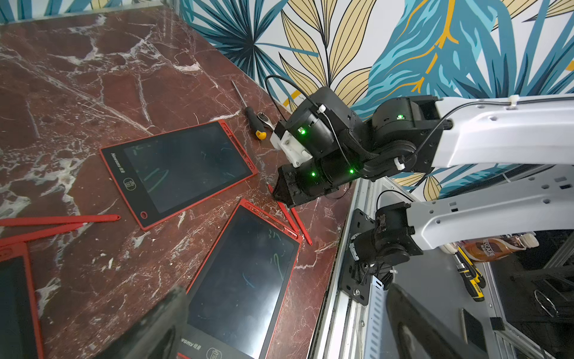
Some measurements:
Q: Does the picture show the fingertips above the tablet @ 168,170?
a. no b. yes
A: a
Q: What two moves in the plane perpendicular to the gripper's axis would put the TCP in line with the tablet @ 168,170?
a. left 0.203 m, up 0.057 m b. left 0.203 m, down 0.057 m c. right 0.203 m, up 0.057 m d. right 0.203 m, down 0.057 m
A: b
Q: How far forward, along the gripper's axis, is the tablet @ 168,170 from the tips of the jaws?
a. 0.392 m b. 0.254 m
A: b
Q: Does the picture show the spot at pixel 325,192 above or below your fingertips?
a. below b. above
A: b
